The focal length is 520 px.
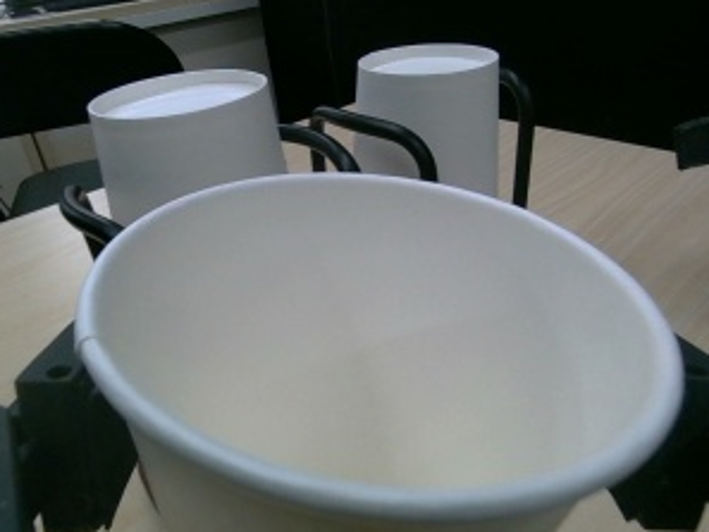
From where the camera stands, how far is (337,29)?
1.484m

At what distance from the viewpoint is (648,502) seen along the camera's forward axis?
0.251 feet

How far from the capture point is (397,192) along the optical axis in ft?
0.307

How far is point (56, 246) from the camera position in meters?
0.392

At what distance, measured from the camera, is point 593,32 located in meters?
1.055

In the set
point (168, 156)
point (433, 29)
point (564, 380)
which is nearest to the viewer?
point (564, 380)

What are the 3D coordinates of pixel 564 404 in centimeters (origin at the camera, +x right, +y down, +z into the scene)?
(3.0, 2.0, 7.8)

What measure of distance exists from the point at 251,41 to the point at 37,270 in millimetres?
1524

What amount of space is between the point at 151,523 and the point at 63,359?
165 millimetres

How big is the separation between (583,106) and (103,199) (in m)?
0.989

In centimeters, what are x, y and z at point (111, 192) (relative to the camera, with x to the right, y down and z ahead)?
(-7.3, -2.2, 14.9)

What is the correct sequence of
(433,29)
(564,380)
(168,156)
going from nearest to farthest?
(564,380), (168,156), (433,29)

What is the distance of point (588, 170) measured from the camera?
462 mm

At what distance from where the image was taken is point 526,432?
8.3 centimetres

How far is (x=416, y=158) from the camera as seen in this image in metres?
0.184

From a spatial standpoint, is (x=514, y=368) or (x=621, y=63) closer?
(x=514, y=368)

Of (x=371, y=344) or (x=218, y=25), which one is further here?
(x=218, y=25)

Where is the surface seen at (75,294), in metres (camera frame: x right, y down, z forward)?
(-0.189, 0.019, 0.332)

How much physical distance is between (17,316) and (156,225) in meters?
0.307

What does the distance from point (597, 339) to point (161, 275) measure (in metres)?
0.064

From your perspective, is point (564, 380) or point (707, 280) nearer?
point (564, 380)

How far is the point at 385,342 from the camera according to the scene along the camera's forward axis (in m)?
0.099

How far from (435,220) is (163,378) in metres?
0.053
